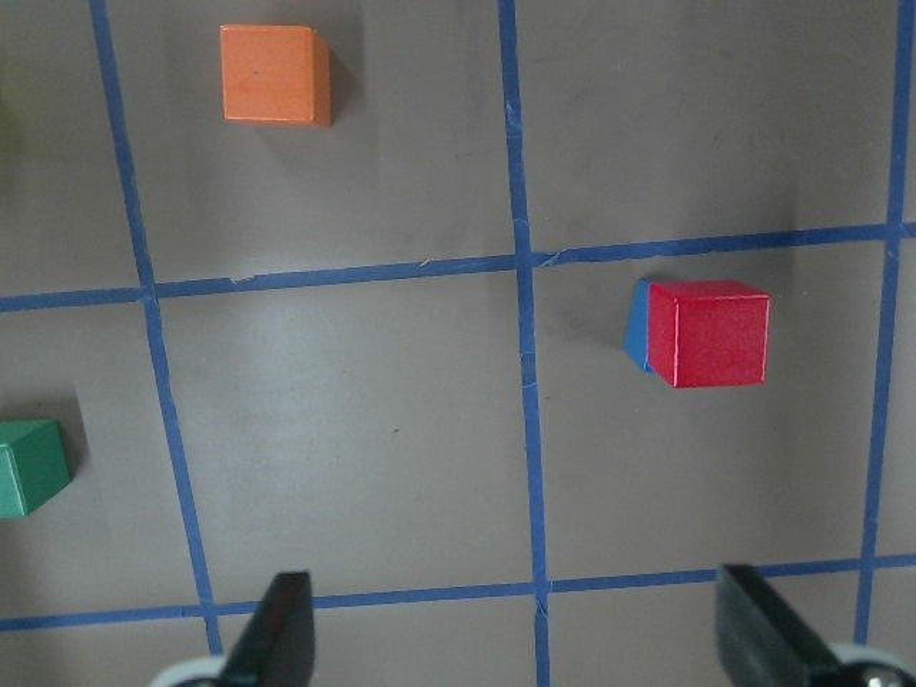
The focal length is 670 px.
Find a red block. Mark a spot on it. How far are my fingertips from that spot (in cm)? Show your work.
Where the fingertips would meet: pixel (509, 583), depth ~ 16.0 cm
Red block: pixel (707, 325), depth ~ 34.1 cm
Ahead = object depth - fingertip depth = 34.1 - 16.0 = 18.1 cm
Right of the fingertips ~ 11.4 cm
Down from the fingertips ~ -6.7 cm
Distance = sqrt(ahead**2 + right**2 + down**2) = sqrt(18.1**2 + 11.4**2 + (-6.7)**2) = 22.4 cm
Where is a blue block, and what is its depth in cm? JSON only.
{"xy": [637, 329], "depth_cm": 41.6}
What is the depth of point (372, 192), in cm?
42.0
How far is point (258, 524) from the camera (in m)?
0.475
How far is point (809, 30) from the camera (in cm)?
39.6
